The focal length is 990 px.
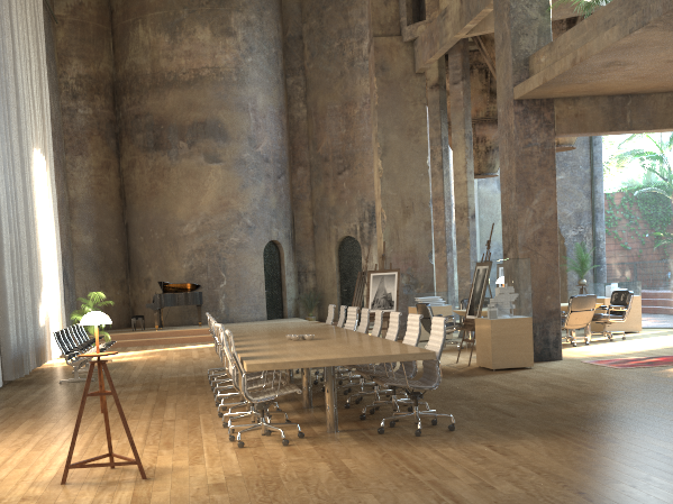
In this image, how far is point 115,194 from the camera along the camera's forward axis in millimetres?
28586

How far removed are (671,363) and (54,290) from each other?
43.4 ft

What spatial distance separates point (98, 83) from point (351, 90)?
23.5 ft

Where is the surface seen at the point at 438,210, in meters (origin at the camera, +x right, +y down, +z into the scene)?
(2.30, -0.91, 23.01)

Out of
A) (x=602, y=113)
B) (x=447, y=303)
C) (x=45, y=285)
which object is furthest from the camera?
(x=447, y=303)

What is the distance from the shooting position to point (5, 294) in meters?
15.6

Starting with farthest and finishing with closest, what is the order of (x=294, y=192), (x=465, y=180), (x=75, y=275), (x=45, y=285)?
(x=294, y=192), (x=75, y=275), (x=465, y=180), (x=45, y=285)

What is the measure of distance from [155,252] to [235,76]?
533 centimetres

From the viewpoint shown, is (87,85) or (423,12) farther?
(87,85)

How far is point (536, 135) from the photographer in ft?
49.3

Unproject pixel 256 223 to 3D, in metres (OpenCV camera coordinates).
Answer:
(-2.27, -0.78, 28.12)

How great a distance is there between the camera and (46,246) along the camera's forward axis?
20.4m

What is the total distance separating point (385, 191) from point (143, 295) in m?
9.60

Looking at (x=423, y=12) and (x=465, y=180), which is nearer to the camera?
(x=465, y=180)

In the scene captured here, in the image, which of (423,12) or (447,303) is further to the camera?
(447,303)

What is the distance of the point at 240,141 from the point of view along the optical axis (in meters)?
28.0

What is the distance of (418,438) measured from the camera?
28.0ft

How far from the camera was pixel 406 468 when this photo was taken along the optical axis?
7.20 meters

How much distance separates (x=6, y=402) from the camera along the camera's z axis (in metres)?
13.1

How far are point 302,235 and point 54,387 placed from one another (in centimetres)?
1571

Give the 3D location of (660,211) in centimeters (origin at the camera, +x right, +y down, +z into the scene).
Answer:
(1191, -140, 3809)

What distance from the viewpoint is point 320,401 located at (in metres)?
11.5

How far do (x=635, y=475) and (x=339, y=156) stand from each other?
22.8 m
